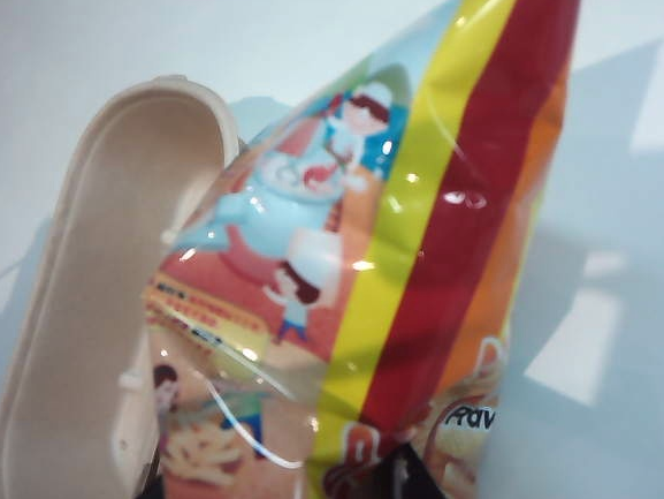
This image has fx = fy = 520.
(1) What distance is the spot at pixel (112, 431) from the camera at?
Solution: 25 cm or so.
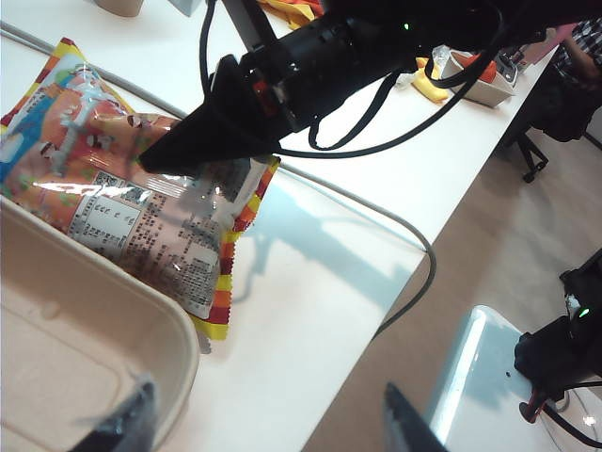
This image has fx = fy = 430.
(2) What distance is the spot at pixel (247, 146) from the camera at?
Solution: 26 cm or so.
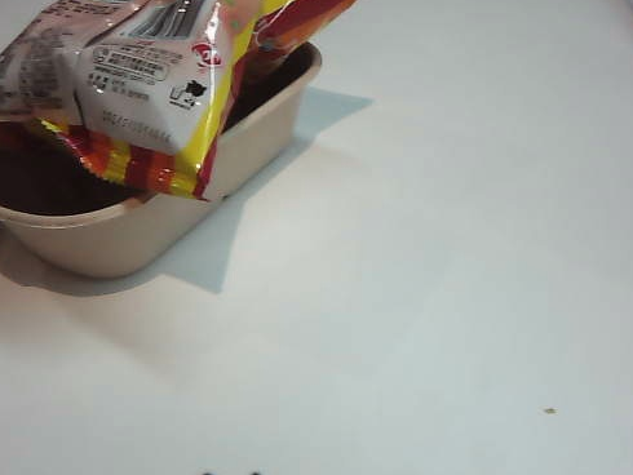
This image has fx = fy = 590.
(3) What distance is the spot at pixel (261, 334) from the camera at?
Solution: 23 cm or so.
